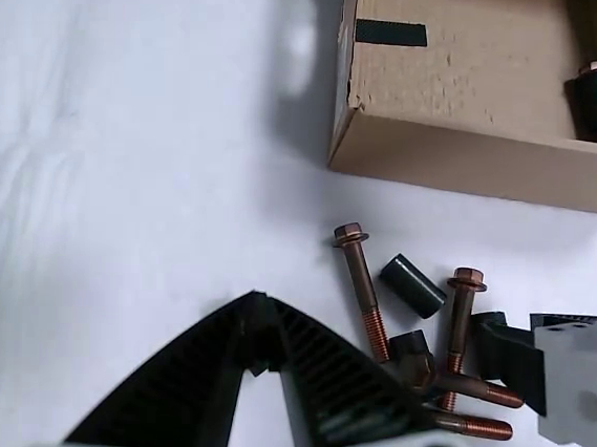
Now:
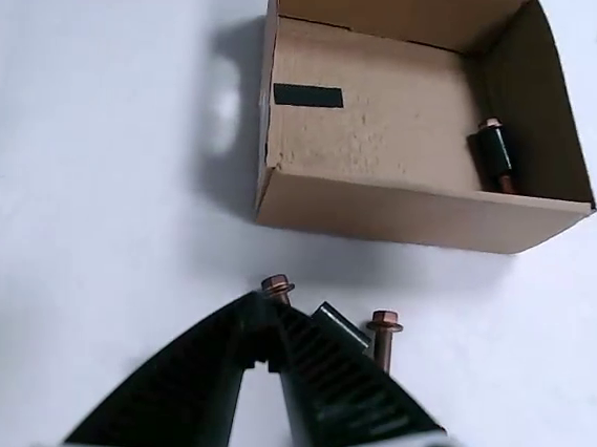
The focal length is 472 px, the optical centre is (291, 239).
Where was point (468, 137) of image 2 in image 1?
[566, 83]
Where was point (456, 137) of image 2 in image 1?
[553, 82]
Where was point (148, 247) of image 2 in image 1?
[220, 190]
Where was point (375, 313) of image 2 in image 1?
[458, 269]
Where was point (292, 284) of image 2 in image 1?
[366, 234]
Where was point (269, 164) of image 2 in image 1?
[351, 104]
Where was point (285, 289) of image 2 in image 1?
[359, 238]
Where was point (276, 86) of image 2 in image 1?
[357, 22]
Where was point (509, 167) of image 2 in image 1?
out of view
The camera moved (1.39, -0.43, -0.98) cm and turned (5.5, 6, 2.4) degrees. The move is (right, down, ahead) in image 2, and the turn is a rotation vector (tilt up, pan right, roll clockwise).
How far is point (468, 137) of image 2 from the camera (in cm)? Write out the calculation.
In image 1: (566, 83)
Lens distortion: small
Corrected for the turn = (566, 83) rotated by (-5.5, -6, -2.4) degrees = (492, 129)
Disparity in x = 492 − 468 = 24 px
Pixels from centre = 492 − 291 = 201 px
Depth = (focal length × move right − pixels from centre × move ahead) ÷ disparity = (472 × 1.39 − 201 × (-0.98)) ÷ 24 = (656.08 − (-196.98)) ÷ 24 = 853.06 ÷ 24 = 35.5 cm
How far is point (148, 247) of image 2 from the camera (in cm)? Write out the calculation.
In image 1: (220, 190)
Lens distortion: small
Corrected for the turn = (220, 190) rotated by (-5.5, -6, -2.4) degrees = (168, 239)
Disparity in x = 168 − 148 = 20 px
Pixels from centre = 168 − 291 = -123 px
Depth = (focal length × move right − pixels from centre × move ahead) ÷ disparity = (472 × 1.39 − (-123) × (-0.98)) ÷ 20 = (656.08 − 120.54) ÷ 20 = 535.54 ÷ 20 = 26.8 cm
